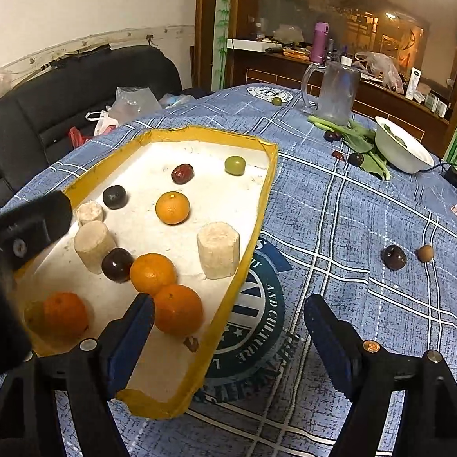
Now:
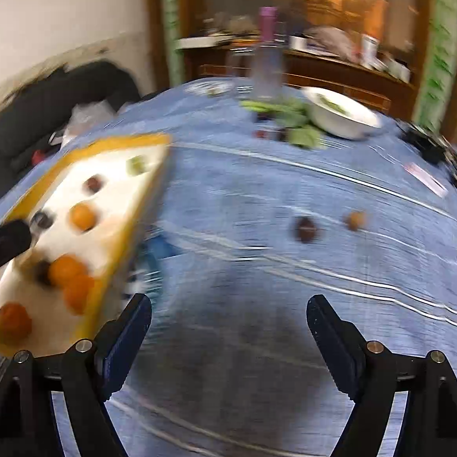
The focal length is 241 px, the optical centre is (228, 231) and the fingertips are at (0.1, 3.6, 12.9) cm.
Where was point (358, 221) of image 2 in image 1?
[427, 254]
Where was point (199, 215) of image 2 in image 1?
[302, 230]
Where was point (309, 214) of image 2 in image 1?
[392, 243]
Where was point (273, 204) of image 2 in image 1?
[364, 229]
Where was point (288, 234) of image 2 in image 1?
[379, 259]
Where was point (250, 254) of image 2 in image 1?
[356, 276]
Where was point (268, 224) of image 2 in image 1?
[364, 248]
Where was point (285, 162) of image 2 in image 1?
[366, 188]
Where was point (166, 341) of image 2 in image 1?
[296, 360]
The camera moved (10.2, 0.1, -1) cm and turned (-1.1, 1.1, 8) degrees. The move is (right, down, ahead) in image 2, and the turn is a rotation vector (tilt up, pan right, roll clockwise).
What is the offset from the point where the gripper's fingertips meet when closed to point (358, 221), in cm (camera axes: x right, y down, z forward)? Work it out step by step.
Match in image 1: (427, 254)
Lens distortion: too large to triangulate
Estimated depth ≈ 22.8 cm
Right of the camera ≈ 13.7 cm
Down from the camera ≈ -1.1 cm
Offset = (right, down, depth) - fingertips = (13.7, -1.1, 22.8) - (0.1, 3.6, 12.9) = (13.6, -4.7, 9.9) cm
Would the fingertips close on that exact spot? no
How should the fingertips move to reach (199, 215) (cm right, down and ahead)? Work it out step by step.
Match in image 1: (302, 230)
Lens distortion: small
With the camera's turn undone = (302, 230) rotated by (1.1, -1.1, -8) degrees = (296, 215)
Disparity in x = 296 - 199 = 97 px
Pixels from centre = 296 - 228 = 68 px
Depth = (focal length · move right - pixels from centre · move ahead) / disparity = (241 · 10.2 - 68 · (-1)) / 97 = (2458.2 - (-68)) / 97 = 2526.2 / 97 = 26.0 cm
Right of the camera = (x - centre x) · depth / focal length = (199 - 228) · 26.0 / 241 = -3.1 cm
Down from the camera = (y - centre y) · depth / focal length = (215 - 231) · 26.0 / 241 = -1.7 cm
Offset = (right, down, depth) - fingertips = (-3.1, -1.7, 26.0) - (0.1, 3.6, 12.9) = (-3.2, -5.3, 13.1) cm
Would the fingertips close on that exact spot? no
